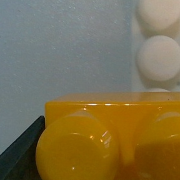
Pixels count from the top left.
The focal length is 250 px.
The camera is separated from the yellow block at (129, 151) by 8.7 cm.
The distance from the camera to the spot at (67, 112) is 8.9 cm.
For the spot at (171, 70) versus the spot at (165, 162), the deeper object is the spot at (171, 70).
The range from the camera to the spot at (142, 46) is 14.2 cm.
